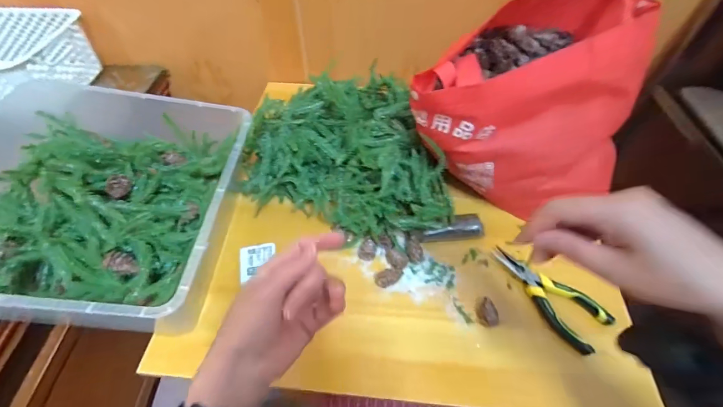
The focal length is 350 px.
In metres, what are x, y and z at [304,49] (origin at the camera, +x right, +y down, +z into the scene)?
(-0.120, -0.322, 0.729)

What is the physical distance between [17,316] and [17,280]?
78 mm

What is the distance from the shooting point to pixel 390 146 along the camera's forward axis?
1.512ft

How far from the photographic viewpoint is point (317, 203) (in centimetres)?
52.1

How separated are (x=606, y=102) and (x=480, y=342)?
0.344 metres

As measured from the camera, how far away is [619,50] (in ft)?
1.381

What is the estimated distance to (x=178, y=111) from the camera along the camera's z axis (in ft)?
1.611

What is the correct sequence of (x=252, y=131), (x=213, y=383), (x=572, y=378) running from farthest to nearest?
(x=252, y=131) > (x=572, y=378) > (x=213, y=383)

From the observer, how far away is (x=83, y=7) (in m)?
0.738

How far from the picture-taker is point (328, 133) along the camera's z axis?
572 millimetres

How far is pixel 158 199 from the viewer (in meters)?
0.428

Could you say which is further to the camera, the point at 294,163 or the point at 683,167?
the point at 683,167

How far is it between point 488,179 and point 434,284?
166 millimetres

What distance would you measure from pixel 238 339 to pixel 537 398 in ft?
1.174

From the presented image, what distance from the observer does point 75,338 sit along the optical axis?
22.10 inches

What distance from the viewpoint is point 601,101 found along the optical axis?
1.457ft

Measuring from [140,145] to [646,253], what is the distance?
52.0cm

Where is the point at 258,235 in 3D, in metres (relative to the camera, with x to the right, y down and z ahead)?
(-0.157, 0.049, 0.528)

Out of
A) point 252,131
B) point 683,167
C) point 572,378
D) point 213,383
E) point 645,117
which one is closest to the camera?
point 213,383

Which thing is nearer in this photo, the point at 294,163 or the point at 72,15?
the point at 294,163

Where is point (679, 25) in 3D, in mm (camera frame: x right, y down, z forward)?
(592, -332, 648)

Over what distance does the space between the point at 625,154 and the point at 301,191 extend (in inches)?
31.68

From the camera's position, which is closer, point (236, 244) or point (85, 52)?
point (236, 244)
